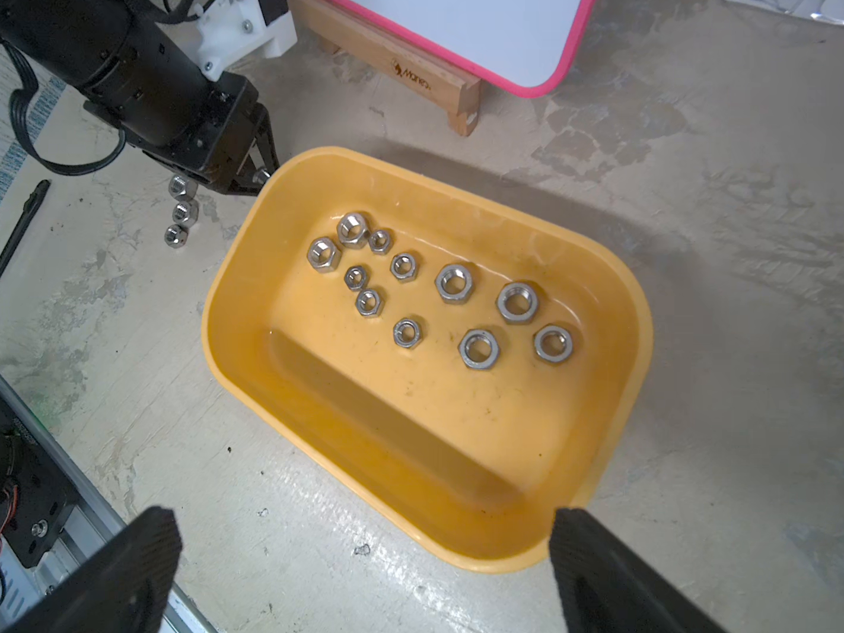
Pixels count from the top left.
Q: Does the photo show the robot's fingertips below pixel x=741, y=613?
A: no
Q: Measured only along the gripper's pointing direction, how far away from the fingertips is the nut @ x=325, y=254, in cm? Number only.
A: 24.8
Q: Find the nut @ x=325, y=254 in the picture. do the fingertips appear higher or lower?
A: lower
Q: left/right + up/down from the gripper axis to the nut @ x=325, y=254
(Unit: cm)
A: left by 3.4, then down by 2.3
